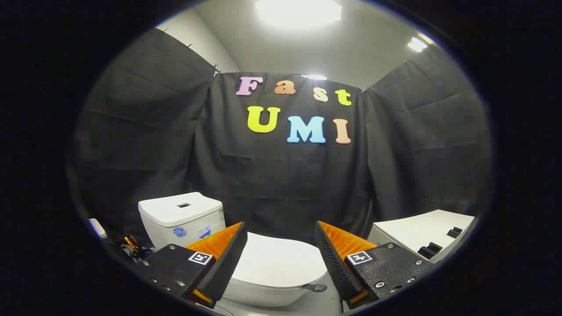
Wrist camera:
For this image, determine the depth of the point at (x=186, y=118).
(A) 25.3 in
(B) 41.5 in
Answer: B
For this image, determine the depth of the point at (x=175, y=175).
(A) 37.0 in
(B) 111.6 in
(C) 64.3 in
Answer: A
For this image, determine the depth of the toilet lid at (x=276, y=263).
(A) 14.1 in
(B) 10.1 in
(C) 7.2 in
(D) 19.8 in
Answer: A
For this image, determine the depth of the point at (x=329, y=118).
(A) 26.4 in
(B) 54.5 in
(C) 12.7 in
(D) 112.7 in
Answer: B
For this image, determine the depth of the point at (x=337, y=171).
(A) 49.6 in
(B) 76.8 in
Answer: A
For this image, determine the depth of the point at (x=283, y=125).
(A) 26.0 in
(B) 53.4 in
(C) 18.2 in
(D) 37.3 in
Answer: B
